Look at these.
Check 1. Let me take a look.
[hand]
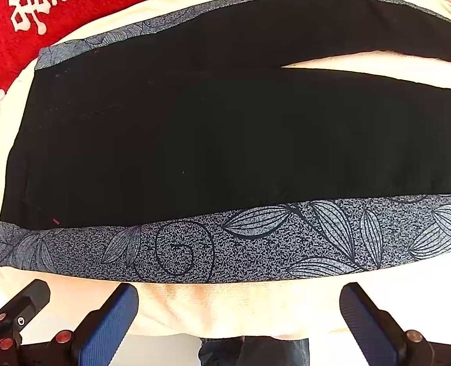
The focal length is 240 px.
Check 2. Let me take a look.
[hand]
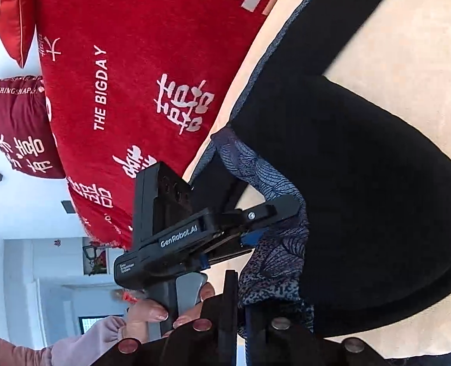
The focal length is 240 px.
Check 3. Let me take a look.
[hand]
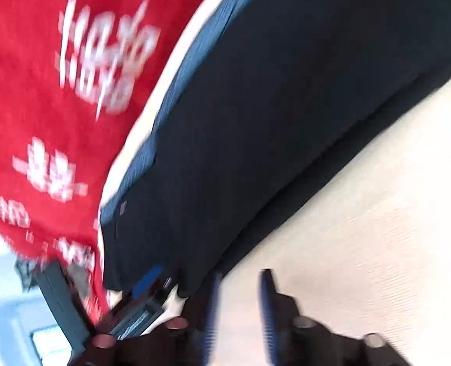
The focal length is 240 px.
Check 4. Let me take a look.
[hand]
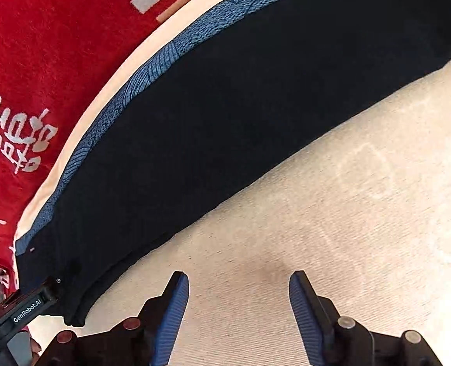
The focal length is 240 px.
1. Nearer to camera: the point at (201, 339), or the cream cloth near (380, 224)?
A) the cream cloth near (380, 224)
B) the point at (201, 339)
A
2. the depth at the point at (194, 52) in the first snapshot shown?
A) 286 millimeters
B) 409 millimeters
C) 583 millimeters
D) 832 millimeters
A
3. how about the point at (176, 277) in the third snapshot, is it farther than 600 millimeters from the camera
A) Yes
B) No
B
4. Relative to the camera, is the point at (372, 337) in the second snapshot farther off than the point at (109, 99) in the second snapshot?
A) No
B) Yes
A
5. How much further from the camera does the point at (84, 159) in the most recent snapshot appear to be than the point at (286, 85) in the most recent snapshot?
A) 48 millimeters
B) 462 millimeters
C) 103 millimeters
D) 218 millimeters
C
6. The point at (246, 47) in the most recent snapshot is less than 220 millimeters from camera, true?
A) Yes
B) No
A
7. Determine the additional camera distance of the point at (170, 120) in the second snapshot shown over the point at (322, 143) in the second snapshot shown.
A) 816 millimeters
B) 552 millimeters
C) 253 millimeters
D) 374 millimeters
D
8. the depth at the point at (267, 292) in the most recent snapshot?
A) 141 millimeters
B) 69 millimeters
A
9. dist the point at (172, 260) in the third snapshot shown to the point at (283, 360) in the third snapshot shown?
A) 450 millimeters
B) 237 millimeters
B
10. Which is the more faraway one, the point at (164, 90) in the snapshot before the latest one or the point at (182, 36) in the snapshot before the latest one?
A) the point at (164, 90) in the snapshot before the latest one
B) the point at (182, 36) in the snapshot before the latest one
A
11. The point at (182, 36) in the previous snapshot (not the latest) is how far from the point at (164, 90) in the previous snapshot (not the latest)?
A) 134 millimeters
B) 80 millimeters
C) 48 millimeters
B
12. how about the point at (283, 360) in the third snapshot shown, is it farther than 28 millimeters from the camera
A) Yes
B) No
A
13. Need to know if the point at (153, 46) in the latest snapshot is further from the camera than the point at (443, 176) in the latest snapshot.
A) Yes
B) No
A
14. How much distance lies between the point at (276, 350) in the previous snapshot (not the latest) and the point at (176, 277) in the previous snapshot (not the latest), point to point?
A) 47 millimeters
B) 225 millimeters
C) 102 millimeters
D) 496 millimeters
B
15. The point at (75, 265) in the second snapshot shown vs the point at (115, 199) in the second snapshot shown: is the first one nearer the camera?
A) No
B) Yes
A
